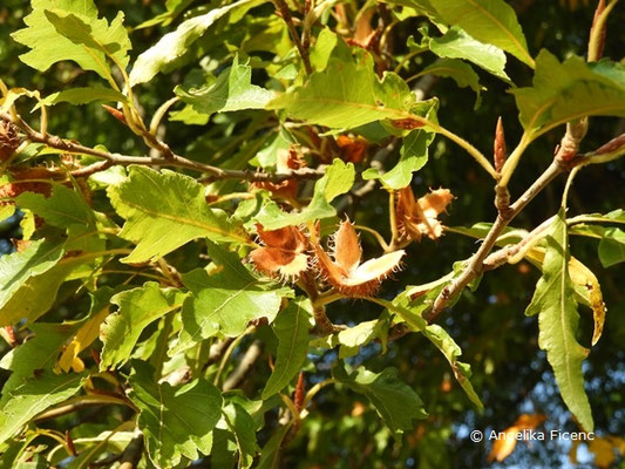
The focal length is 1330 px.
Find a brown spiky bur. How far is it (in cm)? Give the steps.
Position in the image: (351, 264)
Endpoints: (314, 249), (386, 277)
Size in the image = √((386 - 314)² + (277 - 249)²) = 77 px
Physical size ≈ 2.7 cm
Depth = focal length × physical size / size in the image = 1330 × 2.7 / 77 = 46.6 cm
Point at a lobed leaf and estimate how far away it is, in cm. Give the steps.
Position in the image: (167, 213)
Endpoints: (109, 197), (245, 236)
Size in the image = √((245 - 109)² + (236 - 197)²) = 141 px
Physical size ≈ 4.8 cm
Depth = focal length × physical size / size in the image = 1330 × 4.8 / 141 = 45.3 cm
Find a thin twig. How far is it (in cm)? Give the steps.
Position in the image: (508, 213)
Endpoints: (428, 321), (585, 117)
Size in the image = √((585 - 428)² + (321 - 117)²) = 257 px
Physical size ≈ 7.9 cm
Depth = focal length × physical size / size in the image = 1330 × 7.9 / 257 = 40.9 cm
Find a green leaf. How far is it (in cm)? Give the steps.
Position in the image: (561, 321)
Endpoints: (561, 209), (584, 429)
Size in the image = √((584 - 561)² + (429 - 209)²) = 221 px
Physical size ≈ 7.0 cm
Depth = focal length × physical size / size in the image = 1330 × 7.0 / 221 = 42.1 cm
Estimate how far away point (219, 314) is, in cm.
44.5
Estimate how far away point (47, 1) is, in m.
0.480
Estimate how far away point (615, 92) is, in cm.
38.1
